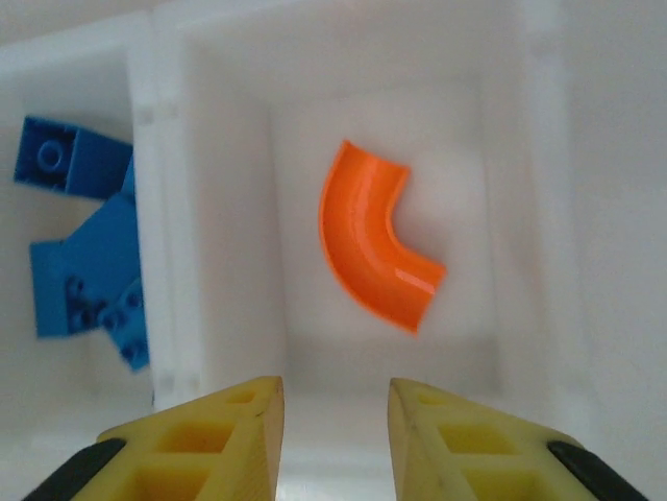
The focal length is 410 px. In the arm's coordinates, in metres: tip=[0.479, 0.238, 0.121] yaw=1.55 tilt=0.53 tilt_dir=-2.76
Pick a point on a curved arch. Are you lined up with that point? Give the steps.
Curved arch: at (386, 276)
Where the gripper would land: (383, 325)
Gap right in the picture: about 0.002 m
Gap up in the picture: about 0.024 m
Picture right, in the arm's axes = (cos(yaw), sin(yaw)) = (cos(1.55), sin(1.55)) = (0.021, 1.000)
Picture up, in the arm's axes = (-sin(yaw), cos(yaw)) = (-1.000, 0.021)
Move = gap right * picture right + gap up * picture up = 0.002 * (0.021, 1.000) + 0.024 * (-1.000, 0.021) = (-0.024, 0.003) m
Goal = tip + move = (0.479, 0.238) + (-0.024, 0.003) = (0.455, 0.241) m
Length of the move = sqrt((-0.024)^2 + 0.003^2) = 0.024 m
Lined up (within 0.02 m)? 0.024 >= 0.02, so no
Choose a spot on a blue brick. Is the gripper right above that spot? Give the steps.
Blue brick: at (64, 157)
Where the gripper would land: (383, 325)
Gap right in the picture: about -0.142 m
Gap up in the picture: about 0.077 m
Picture right, in the arm's axes = (cos(yaw), sin(yaw)) = (cos(1.55), sin(1.55)) = (0.021, 1.000)
Picture up, in the arm's axes = (-sin(yaw), cos(yaw)) = (-1.000, 0.021)
Move = gap right * picture right + gap up * picture up = -0.142 * (0.021, 1.000) + 0.077 * (-1.000, 0.021) = (-0.080, -0.140) m
Goal = tip + move = (0.479, 0.238) + (-0.080, -0.140) = (0.399, 0.098) m
Length of the move = sqrt((-0.080)^2 + (-0.140)^2) = 0.161 m
Lined up (within 0.02 m)? 0.161 >= 0.02, so no
